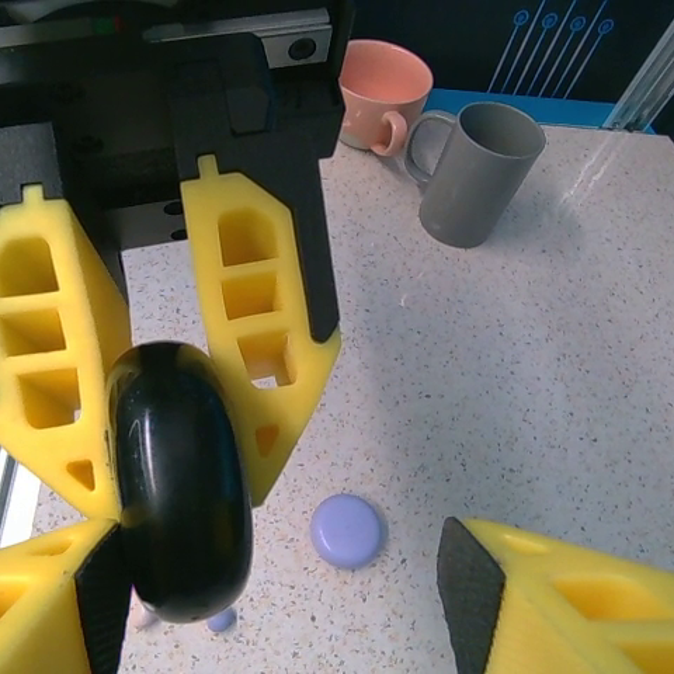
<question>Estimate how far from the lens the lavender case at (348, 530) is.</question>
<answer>36.8 cm</answer>
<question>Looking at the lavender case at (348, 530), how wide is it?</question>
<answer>5.0 cm</answer>
